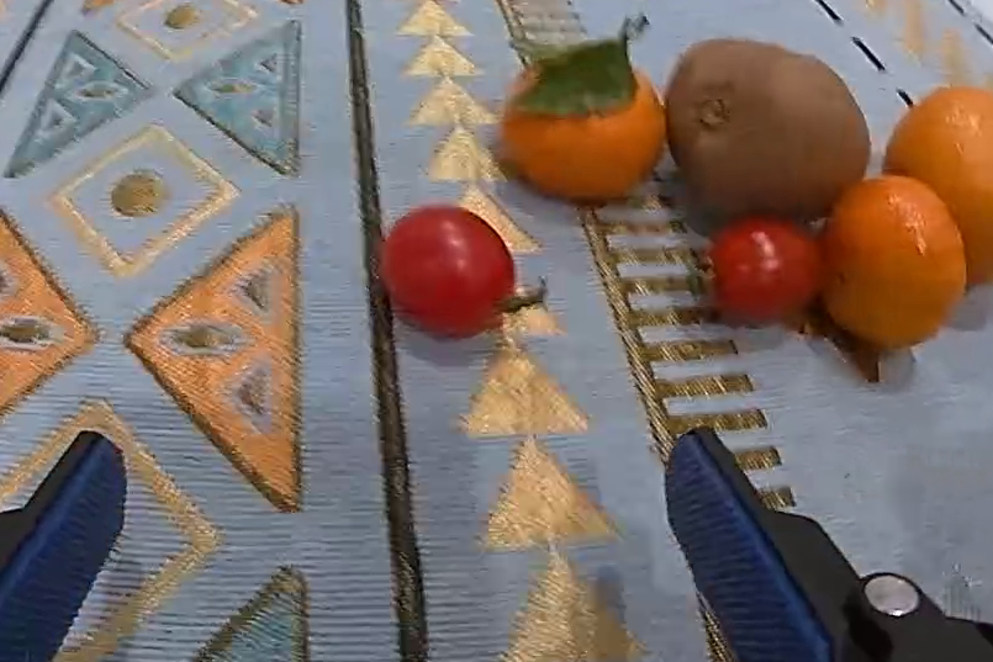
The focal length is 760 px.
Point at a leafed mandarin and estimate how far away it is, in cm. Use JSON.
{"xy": [580, 133], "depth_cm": 19.2}
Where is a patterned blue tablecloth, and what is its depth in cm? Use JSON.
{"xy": [193, 311], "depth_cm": 18.2}
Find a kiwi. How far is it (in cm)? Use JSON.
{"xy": [766, 143], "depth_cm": 17.4}
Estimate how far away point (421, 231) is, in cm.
16.8
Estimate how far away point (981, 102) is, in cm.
17.0
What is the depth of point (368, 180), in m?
0.217
